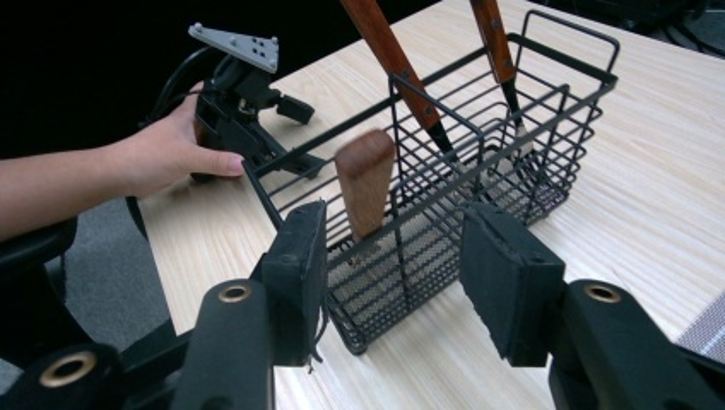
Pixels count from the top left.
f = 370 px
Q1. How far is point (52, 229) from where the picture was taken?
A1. 32.8 cm

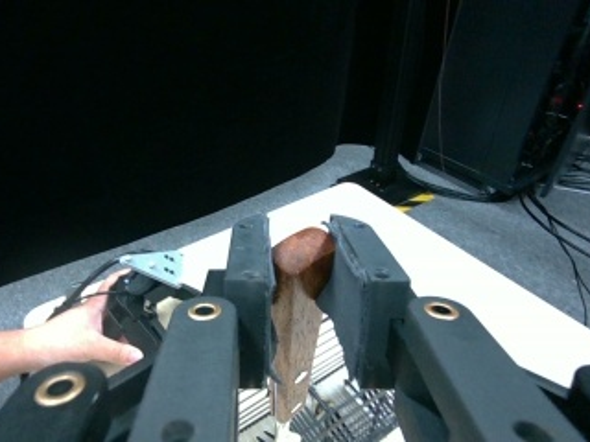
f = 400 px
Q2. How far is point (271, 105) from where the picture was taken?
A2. 148.0 cm

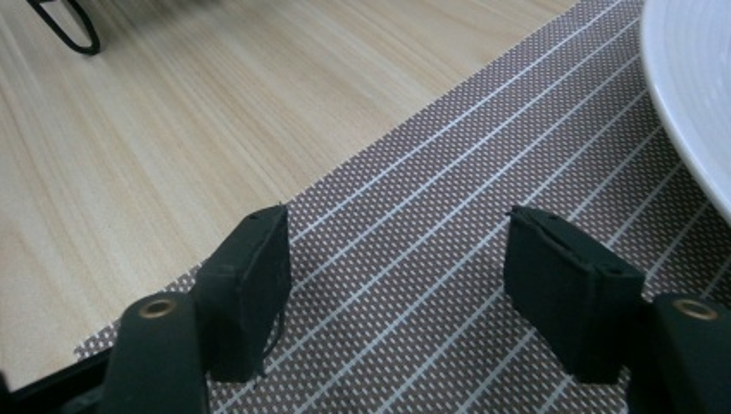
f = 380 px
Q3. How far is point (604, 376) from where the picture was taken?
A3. 6.7 cm

